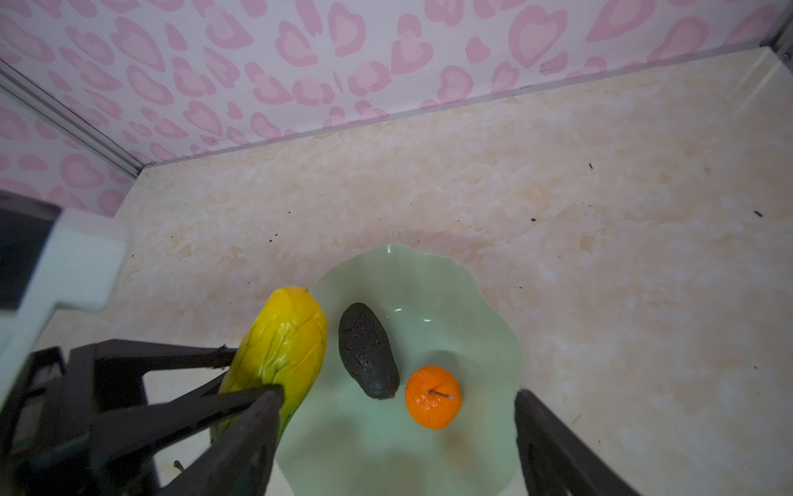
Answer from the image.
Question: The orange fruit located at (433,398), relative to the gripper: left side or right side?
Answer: right

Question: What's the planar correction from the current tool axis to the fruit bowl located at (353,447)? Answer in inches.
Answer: left: 1.4 / down: 7.4

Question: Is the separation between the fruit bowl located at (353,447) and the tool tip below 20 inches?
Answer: yes

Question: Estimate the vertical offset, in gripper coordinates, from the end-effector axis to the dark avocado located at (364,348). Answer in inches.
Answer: down: 4.4

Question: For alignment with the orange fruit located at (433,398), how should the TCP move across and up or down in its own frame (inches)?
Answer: right: 1.4 / down: 5.0

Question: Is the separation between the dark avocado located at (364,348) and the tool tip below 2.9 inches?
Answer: no

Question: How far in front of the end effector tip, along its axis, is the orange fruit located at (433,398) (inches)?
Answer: 3.8

